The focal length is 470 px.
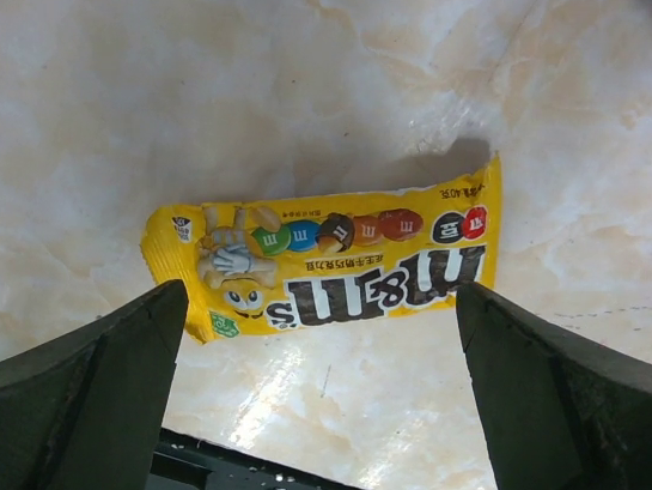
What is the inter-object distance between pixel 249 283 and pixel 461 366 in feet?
0.373

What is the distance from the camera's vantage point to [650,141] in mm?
171

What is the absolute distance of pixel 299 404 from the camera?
219 mm

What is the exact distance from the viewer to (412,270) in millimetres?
161

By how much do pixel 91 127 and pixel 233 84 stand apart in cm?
5.0

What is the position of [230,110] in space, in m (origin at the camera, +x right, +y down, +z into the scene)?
(-0.032, -0.044, 0.153)

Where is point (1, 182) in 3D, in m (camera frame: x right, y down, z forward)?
(-0.112, -0.021, 0.157)

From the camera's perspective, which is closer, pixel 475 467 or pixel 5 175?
pixel 5 175

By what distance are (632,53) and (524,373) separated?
4.83 inches

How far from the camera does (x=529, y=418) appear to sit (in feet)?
0.325

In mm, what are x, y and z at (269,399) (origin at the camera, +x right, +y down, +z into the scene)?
(-26, 71, 216)

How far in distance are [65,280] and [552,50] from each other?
19.4 centimetres

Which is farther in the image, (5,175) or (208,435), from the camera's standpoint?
(208,435)

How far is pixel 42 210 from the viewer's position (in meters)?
0.163

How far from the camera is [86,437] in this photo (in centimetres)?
8.9

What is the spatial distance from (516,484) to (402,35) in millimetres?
128

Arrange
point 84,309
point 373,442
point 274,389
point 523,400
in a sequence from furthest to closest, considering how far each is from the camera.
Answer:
point 373,442 → point 274,389 → point 84,309 → point 523,400

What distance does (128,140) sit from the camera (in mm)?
155

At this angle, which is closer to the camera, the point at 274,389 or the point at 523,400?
the point at 523,400

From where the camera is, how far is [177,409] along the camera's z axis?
214 millimetres

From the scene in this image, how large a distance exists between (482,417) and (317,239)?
0.071 m

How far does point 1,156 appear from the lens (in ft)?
0.502

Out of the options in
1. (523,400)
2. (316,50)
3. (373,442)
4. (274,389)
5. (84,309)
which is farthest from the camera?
(373,442)
